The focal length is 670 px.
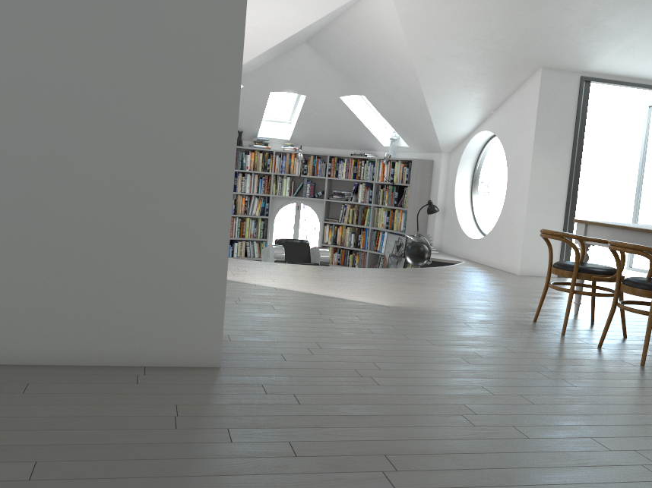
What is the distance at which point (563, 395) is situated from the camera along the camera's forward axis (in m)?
3.38

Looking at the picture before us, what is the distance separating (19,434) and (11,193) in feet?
3.83

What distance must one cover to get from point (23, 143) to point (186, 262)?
906 mm

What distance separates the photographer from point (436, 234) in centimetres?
1019

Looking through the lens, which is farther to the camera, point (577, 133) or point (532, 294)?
point (577, 133)

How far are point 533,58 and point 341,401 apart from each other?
5901mm

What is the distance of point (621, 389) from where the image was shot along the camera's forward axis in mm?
3584

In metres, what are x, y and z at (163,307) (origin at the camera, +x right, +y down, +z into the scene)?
(-0.79, 0.31, 3.24)

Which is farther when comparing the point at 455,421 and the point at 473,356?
the point at 473,356

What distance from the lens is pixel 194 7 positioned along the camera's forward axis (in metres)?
3.11

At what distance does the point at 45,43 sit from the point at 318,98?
7.88 metres

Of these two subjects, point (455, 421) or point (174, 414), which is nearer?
point (174, 414)

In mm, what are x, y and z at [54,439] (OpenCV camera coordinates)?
(-945, 679, 2333)

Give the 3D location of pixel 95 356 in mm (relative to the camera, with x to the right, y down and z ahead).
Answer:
(-1096, 534, 3185)

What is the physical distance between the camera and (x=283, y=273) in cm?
661

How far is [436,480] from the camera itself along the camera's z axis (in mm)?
2286

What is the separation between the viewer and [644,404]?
3.37 m

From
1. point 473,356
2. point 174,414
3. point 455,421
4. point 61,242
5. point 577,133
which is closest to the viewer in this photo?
point 174,414

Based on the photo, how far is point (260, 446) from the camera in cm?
243

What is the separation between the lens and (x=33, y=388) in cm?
280

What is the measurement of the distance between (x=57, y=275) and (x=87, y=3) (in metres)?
1.25

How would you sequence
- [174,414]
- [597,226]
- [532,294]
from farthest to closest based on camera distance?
[532,294], [597,226], [174,414]

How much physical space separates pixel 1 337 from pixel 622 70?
7.42 meters
